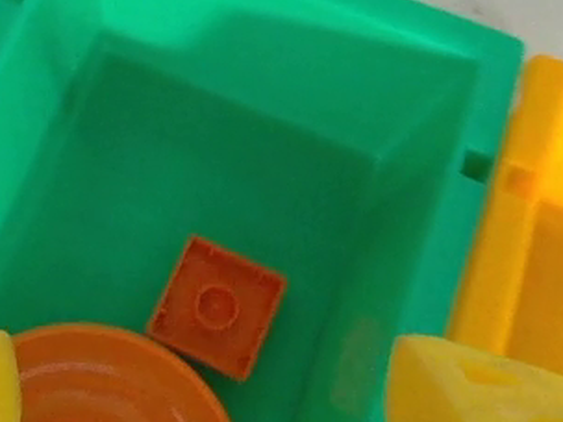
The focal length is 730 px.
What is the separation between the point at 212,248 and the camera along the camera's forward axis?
0.701 ft

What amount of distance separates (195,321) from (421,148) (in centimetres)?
8.0

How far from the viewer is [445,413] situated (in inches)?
3.11

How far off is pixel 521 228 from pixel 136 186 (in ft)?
0.389

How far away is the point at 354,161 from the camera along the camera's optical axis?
24.3cm

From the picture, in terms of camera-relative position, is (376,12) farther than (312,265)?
No

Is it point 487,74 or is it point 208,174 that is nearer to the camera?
point 487,74

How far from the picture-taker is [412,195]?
18.9 cm

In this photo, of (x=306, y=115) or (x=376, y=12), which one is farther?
(x=306, y=115)

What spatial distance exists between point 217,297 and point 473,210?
0.083 metres

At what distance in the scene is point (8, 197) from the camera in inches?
7.70

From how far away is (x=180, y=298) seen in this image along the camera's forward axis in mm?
214

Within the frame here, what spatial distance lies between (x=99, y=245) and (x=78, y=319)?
0.023 m

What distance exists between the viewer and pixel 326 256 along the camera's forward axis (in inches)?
9.27

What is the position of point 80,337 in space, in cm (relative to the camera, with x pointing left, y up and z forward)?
(5.5, -3.4, 19.6)

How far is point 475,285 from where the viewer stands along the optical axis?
160 mm

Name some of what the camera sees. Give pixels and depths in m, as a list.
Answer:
- orange arch [136,417]: 0.197 m
- small square orange brick [217,308]: 0.214 m

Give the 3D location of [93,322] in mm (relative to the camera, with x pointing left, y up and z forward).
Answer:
(57, -34, 219)
